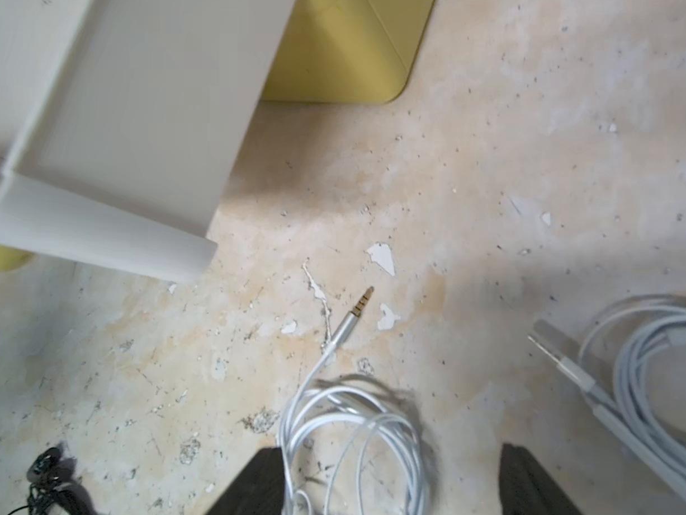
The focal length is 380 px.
The distance from the camera to point [635, 350] is 120 millimeters.
From the viewpoint of this photo, the worn beige tabletop near [640, 100] is 142 millimeters away.
From the lens, point [426, 373] is about 162 millimeters away.
The Euclidean distance from the drawer near [88, 223] to point [20, 305] measures 371 millimeters.
The depth of the drawer near [88, 223] is 108 millimeters.
In this image, the depth of point [485, 514] is roughly 136 millimeters.
